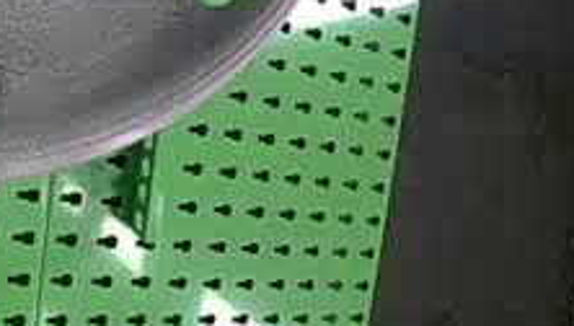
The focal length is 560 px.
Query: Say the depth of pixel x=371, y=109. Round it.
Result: 0.84 m
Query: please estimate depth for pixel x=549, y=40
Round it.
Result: 1.11 m
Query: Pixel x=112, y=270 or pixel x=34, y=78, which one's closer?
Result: pixel x=34, y=78
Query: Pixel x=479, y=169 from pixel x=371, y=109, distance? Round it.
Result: 0.33 m
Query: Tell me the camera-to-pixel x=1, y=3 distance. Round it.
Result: 0.13 m
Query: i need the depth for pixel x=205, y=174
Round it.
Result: 0.71 m
